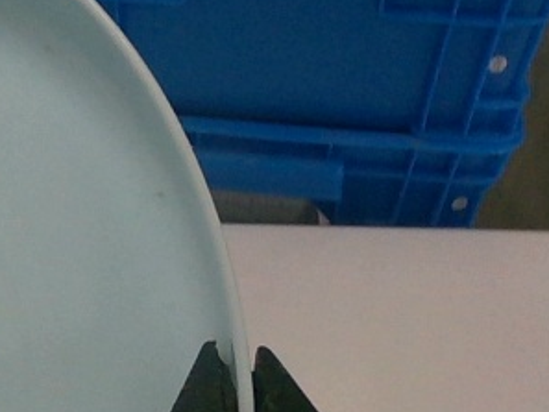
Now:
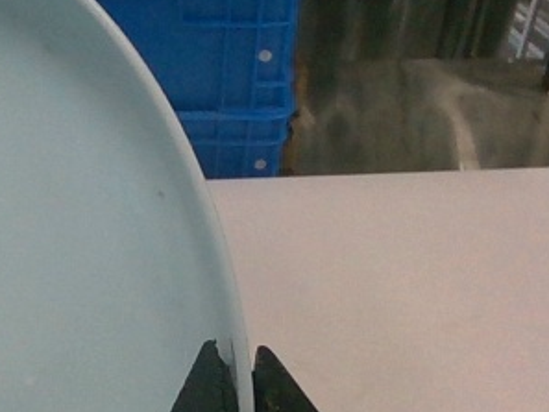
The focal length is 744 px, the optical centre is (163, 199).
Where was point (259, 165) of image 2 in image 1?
[458, 206]
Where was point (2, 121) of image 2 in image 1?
moved
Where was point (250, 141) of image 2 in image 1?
[454, 177]
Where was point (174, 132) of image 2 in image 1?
moved
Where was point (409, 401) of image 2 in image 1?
out of view
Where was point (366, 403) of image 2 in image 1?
out of view
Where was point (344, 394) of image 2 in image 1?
out of view
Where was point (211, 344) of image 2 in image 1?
on the gripper
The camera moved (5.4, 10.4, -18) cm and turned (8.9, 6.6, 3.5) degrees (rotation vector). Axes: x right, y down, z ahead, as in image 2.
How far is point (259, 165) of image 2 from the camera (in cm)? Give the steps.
Same point in image 1: (458, 206)
Lens distortion: small
Corrected for the turn = (458, 206) rotated by (-8.9, -6.6, -3.5) degrees = (369, 305)
Shift in y = 305 - 165 = 140 px
Pixels from centre = 305 - 199 = 106 px
Depth = (focal length * move down - pixels from centre * move ahead) / shift = (744 * 10.4 - 106 * (-18)) / 140 = (7737.6 - (-1908)) / 140 = 9645.6 / 140 = 68.9 cm
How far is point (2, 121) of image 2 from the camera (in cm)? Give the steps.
Same point in image 1: it moved, so can't triangulate
Estimated depth: about 12.8 cm
